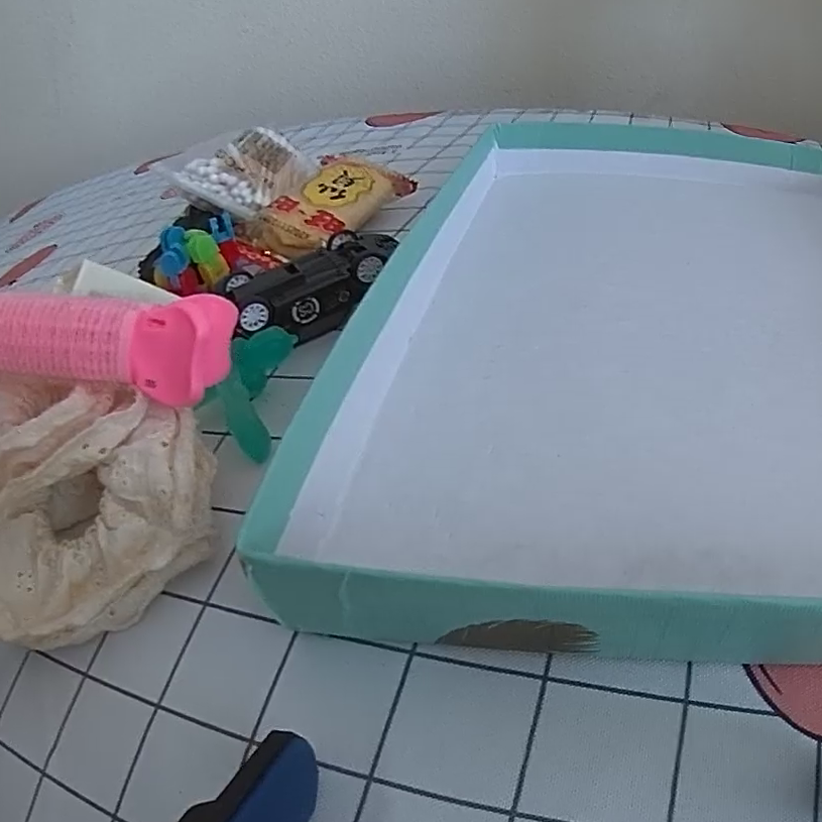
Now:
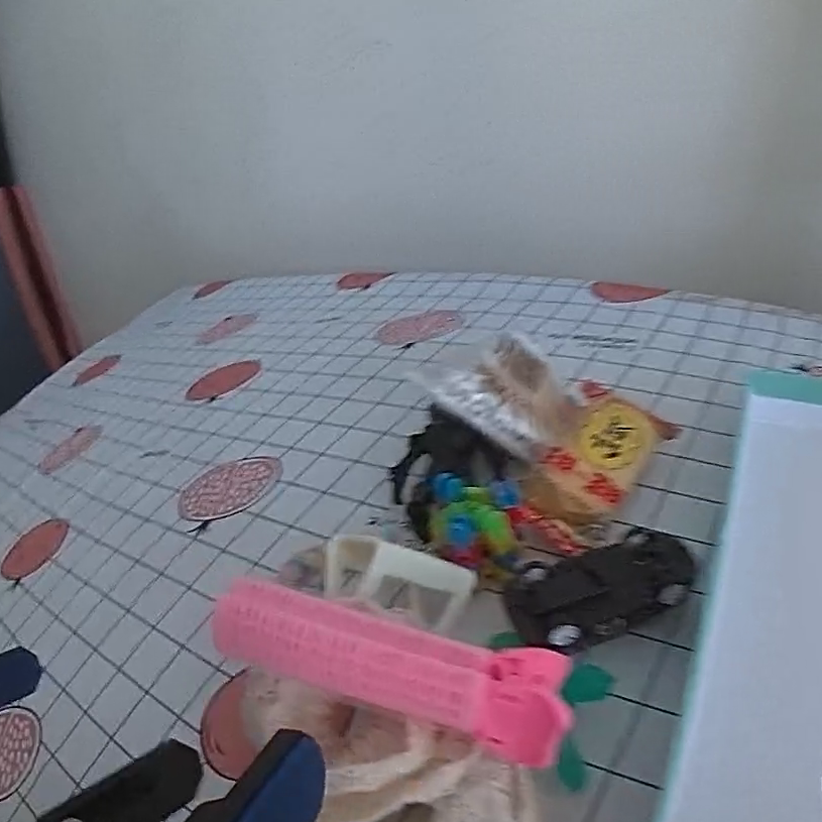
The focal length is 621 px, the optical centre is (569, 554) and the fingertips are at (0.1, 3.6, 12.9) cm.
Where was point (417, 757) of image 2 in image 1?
[75, 409]
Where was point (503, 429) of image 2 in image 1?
[240, 201]
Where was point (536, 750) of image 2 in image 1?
[184, 377]
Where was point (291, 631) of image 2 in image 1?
out of view
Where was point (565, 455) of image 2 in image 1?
[288, 199]
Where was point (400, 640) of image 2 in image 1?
[71, 299]
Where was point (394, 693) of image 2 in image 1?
[61, 350]
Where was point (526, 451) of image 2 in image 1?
[261, 216]
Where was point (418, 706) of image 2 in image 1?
[80, 359]
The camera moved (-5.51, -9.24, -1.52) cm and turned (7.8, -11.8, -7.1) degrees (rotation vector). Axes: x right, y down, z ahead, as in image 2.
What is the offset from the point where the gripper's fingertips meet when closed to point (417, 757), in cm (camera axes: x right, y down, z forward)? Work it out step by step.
In image 1: (75, 409)
Lens distortion: too large to triangulate
Estimated depth ≈ 16.8 cm
Right of the camera ≈ -4.4 cm
Down from the camera ≈ 5.9 cm
From the fingertips = (right, down, depth) - fingertips = (-4.4, 5.9, 16.8) - (0.1, 3.6, 12.9) = (-4.5, 2.3, 3.9) cm
Would closing now pinch that exact spot? no
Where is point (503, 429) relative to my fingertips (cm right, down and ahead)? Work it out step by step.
In image 1: (240, 201)
Lens distortion: too large to triangulate
Estimated depth ≈ 30.1 cm
Right of the camera ≈ -3.3 cm
Down from the camera ≈ -6.2 cm
From the fingertips = (right, down, depth) - fingertips = (-3.3, -6.2, 30.1) - (0.1, 3.6, 12.9) = (-3.4, -9.8, 17.2) cm
Would closing now pinch that exact spot? no
